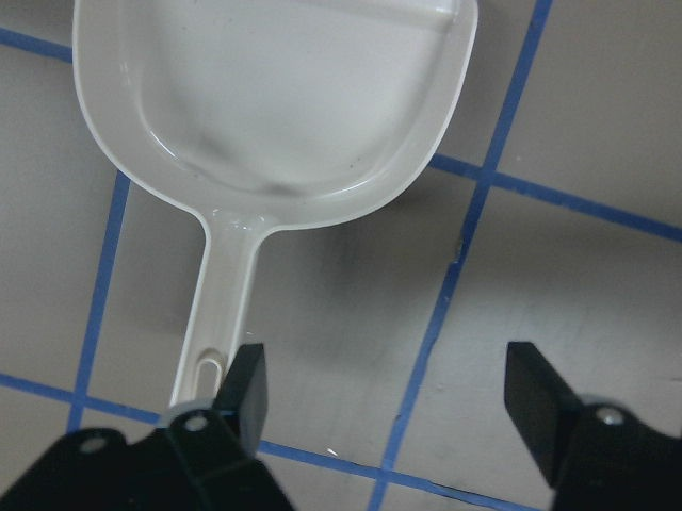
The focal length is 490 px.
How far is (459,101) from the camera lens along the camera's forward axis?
352mm

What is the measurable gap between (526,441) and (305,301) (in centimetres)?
24.4

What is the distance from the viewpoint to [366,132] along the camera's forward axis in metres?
0.322

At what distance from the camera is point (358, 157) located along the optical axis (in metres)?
0.324

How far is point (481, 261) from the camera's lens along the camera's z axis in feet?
1.189

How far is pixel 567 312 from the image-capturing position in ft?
1.207

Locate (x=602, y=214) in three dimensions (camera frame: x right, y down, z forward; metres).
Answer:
(0.188, -0.029, 0.359)

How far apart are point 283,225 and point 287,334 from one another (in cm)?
10.6

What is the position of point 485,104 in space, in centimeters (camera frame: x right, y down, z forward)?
(10.0, -10.7, 35.2)

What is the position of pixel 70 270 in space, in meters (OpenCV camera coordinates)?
(-0.199, 0.012, 0.356)

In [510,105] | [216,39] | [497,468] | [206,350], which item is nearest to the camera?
[206,350]

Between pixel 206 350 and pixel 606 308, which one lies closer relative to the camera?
pixel 206 350

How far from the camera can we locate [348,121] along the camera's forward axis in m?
0.321

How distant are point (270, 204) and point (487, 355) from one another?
7.72 inches

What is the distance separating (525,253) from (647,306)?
0.102 m

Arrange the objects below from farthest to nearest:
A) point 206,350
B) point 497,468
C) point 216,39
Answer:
point 497,468 → point 216,39 → point 206,350

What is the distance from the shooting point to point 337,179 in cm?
32.7

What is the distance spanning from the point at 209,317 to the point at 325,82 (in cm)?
16.4

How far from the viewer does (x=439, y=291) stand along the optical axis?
36.4cm

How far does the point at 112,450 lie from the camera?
93mm

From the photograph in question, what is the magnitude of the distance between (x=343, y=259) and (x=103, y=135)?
17.3cm

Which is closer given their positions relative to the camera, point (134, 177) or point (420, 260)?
point (134, 177)

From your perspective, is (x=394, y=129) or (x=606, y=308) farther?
(x=606, y=308)
